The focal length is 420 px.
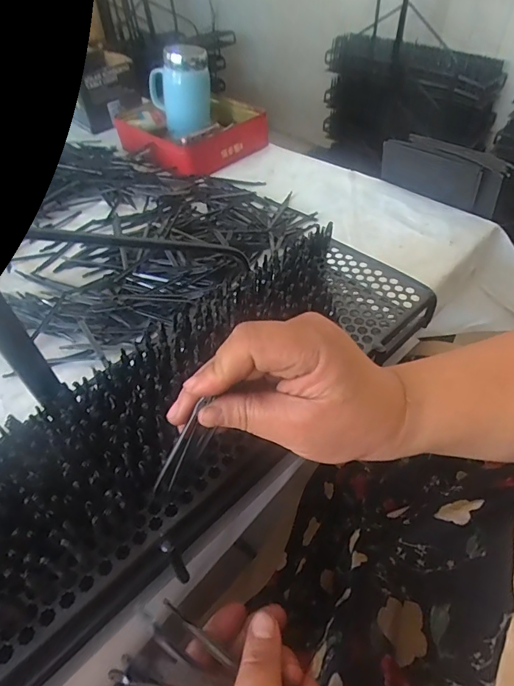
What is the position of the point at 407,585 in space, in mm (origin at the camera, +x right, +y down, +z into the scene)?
(103, 166, 291)

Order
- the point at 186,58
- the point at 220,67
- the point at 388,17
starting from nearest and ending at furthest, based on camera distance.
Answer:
the point at 186,58, the point at 388,17, the point at 220,67

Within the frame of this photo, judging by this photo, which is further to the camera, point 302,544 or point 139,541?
point 302,544

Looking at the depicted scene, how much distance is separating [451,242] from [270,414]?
453 mm

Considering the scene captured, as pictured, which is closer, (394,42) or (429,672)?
(429,672)

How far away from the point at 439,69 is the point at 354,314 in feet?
4.408

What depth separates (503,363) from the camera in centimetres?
26.8

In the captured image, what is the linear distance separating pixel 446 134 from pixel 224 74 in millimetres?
976

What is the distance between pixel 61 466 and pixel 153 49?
1.934 metres

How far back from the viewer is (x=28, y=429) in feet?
0.899

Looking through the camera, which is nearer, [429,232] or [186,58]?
[429,232]

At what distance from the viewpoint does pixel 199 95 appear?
773 millimetres

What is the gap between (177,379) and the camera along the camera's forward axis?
0.296 m

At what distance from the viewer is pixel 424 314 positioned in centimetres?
40.4

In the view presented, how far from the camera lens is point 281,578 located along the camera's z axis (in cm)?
62.1

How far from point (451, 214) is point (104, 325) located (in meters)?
0.495

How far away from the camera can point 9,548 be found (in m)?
0.226

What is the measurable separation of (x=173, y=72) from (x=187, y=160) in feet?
0.646

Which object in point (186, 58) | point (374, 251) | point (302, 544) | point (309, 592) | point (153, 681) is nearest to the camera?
point (153, 681)

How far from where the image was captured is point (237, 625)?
0.842 feet

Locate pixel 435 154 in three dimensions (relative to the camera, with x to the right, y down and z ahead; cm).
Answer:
(25.1, -26.4, 59.6)

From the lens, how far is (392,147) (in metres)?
0.619

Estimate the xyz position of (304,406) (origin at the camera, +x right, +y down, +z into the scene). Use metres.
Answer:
(0.024, 0.033, 0.220)
